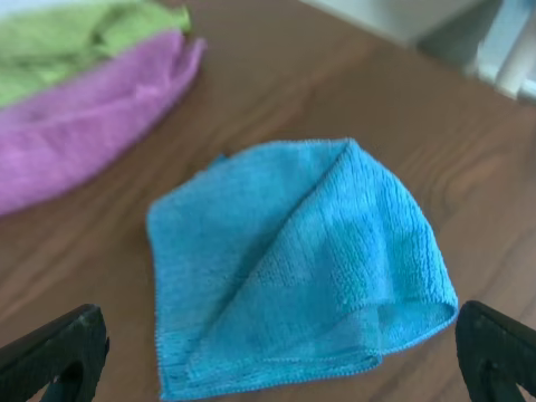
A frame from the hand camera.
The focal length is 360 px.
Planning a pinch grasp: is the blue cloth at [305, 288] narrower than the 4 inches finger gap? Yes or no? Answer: no
